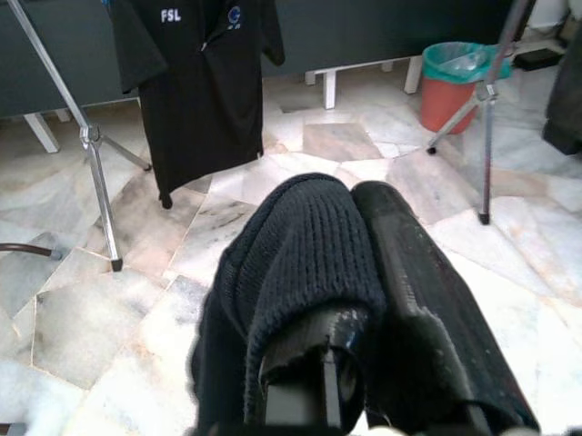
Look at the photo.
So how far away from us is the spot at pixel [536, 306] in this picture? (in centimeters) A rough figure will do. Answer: Around 88 centimeters.
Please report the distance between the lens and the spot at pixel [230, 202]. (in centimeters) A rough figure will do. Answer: Around 116 centimeters.
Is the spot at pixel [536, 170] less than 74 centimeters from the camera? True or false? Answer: False.
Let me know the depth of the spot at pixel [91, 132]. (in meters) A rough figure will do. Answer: Around 0.93 meters.
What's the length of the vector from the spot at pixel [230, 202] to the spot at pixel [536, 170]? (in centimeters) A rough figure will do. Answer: Around 101 centimeters.
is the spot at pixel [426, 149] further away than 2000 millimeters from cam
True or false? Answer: False.
